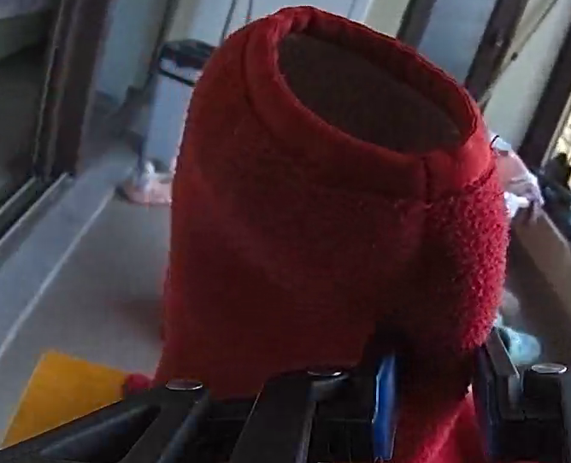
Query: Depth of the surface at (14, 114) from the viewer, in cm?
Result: Looks like 191.3 cm.
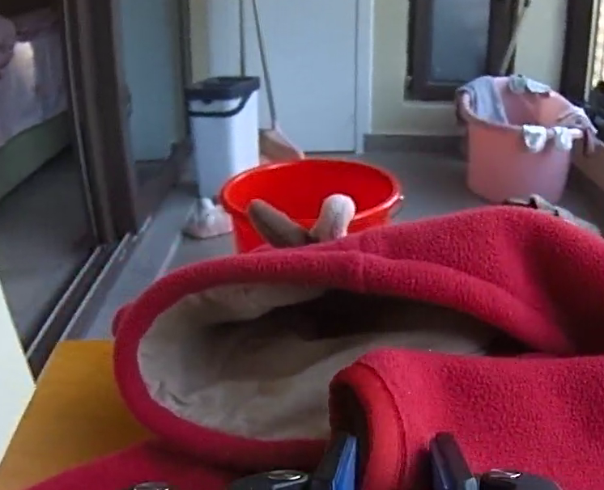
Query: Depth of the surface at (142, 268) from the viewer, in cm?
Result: Looks like 156.4 cm.
